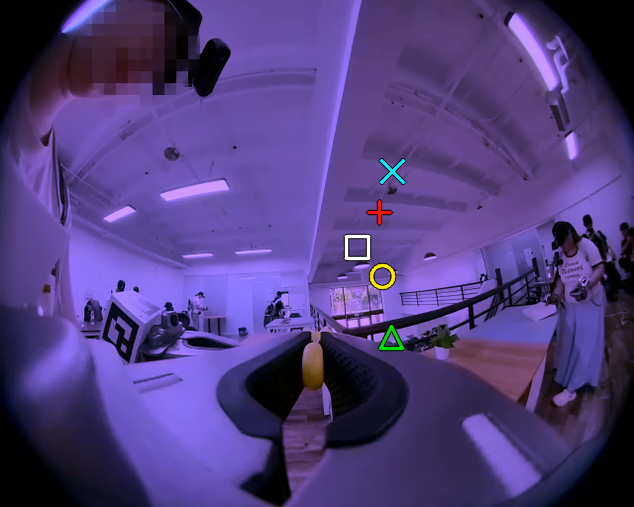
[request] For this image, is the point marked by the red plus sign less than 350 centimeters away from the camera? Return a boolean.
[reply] false
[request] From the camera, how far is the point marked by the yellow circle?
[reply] approximately 758 centimeters
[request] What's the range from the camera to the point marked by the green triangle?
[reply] approximately 759 centimeters
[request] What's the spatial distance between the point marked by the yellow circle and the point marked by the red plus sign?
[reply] approximately 416 centimeters
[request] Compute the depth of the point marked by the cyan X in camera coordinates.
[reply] approximately 289 centimeters
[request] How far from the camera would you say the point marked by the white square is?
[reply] approximately 631 centimeters
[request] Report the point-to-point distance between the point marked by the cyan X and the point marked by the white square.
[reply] approximately 372 centimeters
